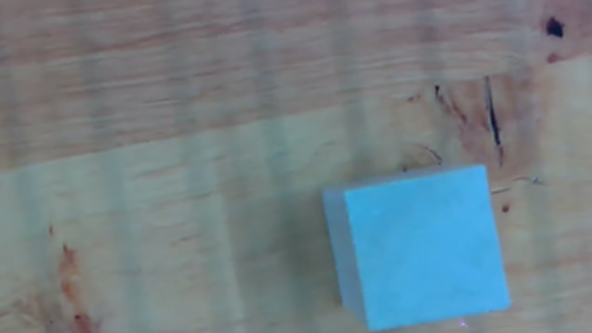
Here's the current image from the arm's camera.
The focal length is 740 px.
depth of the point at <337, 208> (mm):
327
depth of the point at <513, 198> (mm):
375
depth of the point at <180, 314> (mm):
354
